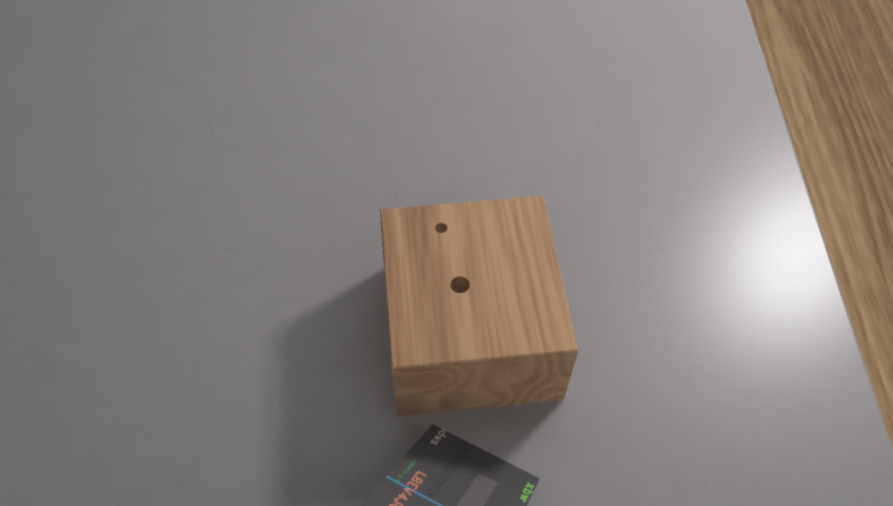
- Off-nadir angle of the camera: 34°
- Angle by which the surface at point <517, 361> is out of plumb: 2°
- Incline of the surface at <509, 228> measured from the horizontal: 0°
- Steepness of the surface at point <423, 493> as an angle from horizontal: 36°
